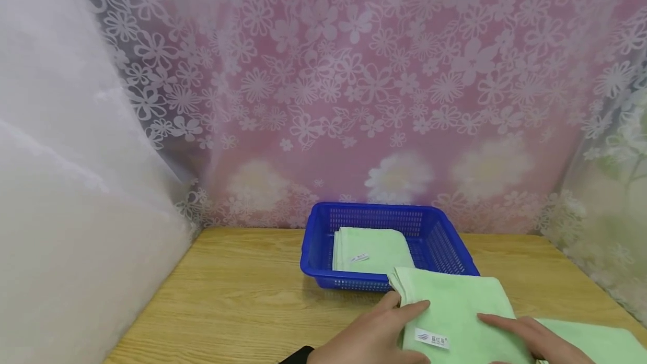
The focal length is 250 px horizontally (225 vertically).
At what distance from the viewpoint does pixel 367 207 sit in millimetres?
697

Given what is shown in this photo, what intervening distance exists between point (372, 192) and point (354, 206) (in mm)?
65

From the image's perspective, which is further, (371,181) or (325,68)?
(371,181)

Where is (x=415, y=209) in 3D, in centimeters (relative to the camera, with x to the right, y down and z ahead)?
(25.0, 8.2, 68.3)

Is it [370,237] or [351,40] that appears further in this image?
[370,237]

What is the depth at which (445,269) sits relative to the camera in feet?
1.87

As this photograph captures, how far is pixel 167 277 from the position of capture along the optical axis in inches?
23.69

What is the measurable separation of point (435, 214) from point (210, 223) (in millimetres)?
657

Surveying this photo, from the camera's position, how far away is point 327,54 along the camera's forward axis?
50.0 cm

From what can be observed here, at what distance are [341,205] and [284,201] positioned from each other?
158 mm

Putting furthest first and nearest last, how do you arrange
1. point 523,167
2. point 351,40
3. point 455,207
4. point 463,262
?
point 455,207
point 523,167
point 463,262
point 351,40

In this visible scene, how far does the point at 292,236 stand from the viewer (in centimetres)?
74.3

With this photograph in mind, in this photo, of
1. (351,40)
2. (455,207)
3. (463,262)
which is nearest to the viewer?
(351,40)

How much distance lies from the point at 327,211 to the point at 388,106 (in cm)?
33.9

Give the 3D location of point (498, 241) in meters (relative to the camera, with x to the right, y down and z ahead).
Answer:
(0.491, 0.186, 0.709)

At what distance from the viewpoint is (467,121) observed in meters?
0.56

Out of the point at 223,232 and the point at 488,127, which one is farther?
the point at 223,232

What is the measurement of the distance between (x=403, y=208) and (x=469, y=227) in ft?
0.73

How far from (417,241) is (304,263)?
368mm

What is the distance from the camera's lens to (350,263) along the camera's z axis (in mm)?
585

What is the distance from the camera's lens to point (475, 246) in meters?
0.69

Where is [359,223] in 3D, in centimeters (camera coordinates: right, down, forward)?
(10.2, 13.2, 71.6)

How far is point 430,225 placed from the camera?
696 mm
